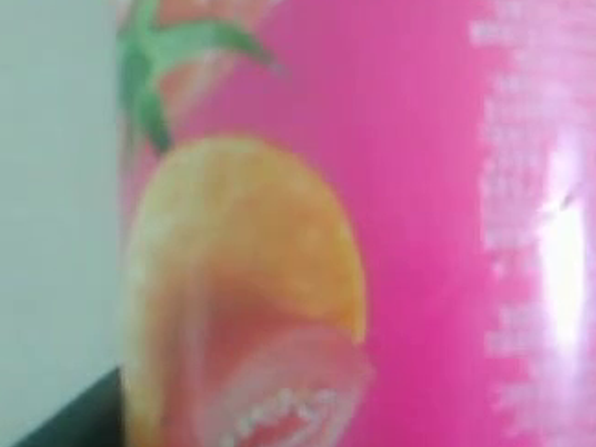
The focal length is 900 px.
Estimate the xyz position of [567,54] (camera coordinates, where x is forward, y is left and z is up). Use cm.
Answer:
(8.8, -2.6, 1.7)

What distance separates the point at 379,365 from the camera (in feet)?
0.270

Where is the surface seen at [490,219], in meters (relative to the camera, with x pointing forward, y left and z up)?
(0.083, -0.018, 0.000)

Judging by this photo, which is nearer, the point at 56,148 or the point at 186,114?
the point at 186,114

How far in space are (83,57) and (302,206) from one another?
17.8cm

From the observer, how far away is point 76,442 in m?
0.101

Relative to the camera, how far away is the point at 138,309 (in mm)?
98

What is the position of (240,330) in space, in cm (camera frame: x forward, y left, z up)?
(8.8, 0.6, -1.0)

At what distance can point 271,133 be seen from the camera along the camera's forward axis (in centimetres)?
8.8

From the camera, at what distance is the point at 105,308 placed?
236 mm

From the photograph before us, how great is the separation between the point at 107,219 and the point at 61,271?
0.017 m

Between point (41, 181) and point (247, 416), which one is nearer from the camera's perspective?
point (247, 416)

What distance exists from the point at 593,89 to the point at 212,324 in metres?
0.044

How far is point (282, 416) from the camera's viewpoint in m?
0.085

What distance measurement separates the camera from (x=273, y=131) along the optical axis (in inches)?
3.44

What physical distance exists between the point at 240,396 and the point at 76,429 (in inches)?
1.02

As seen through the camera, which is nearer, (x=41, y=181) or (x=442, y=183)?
(x=442, y=183)

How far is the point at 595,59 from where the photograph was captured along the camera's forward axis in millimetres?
89

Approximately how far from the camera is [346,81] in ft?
0.280
